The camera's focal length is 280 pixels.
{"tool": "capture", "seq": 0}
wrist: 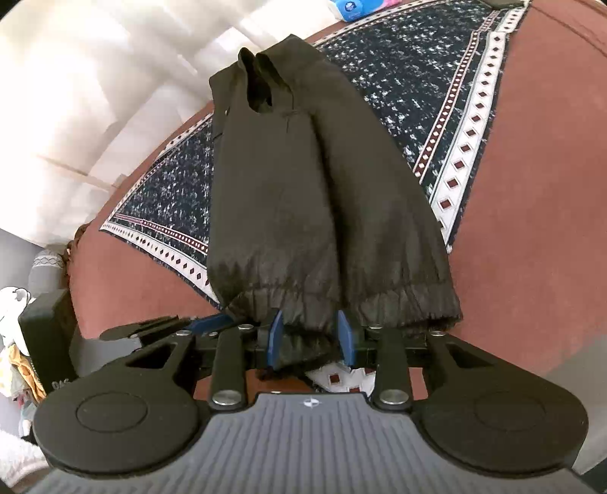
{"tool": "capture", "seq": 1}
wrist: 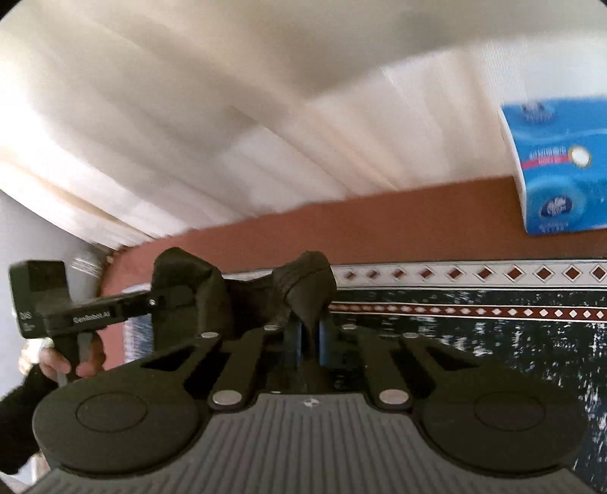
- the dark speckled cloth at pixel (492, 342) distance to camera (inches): 6.2
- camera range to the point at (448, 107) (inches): 8.8
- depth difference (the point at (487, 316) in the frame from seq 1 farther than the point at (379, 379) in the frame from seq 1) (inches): 4.1
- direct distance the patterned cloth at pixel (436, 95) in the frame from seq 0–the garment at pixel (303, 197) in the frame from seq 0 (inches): 7.3
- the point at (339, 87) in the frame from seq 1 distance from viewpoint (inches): 9.5
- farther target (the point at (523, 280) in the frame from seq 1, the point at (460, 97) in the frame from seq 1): point at (460, 97) in the frame from seq 1
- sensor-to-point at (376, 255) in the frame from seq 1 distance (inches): 10.2
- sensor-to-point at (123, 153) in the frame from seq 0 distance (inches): 26.1
